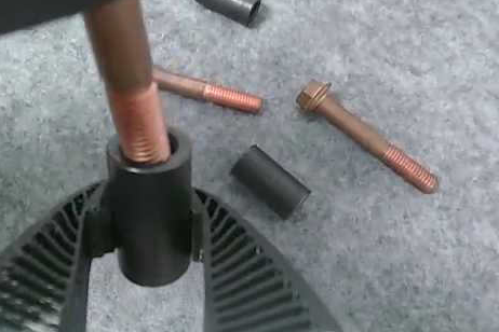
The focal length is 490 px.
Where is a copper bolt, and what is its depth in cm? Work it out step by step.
Position in the image: (313, 99)
Edges: (303, 87), (437, 180)
Apparent span = √((437 − 303)² + (180 − 87)²) = 163 px
True span ≈ 7.5 cm
Depth = focal length × true span ÷ apparent span = 490 × 7.5 ÷ 163 = 22.5 cm
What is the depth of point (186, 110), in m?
0.253
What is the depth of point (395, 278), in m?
0.216
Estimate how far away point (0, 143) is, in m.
0.250
